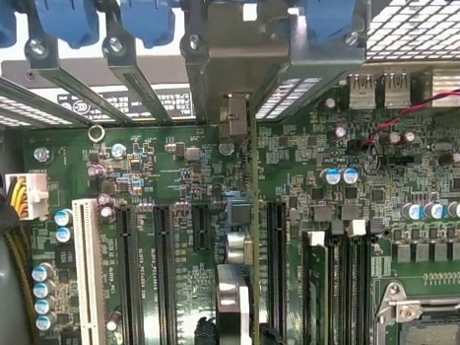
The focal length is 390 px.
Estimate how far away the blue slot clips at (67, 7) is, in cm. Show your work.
Real size ~ 1.3 cm
Edge pixels: (38, 15), (94, 1)
Size in the image = sqrt((94 - 38)**2 + (15 - 1)**2) = 58 px
Depth = focal length * real size / size in the image = 390 * 1.3 / 58 = 8.7 cm
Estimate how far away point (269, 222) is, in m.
0.213
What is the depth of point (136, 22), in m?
0.089
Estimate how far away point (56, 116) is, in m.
0.176
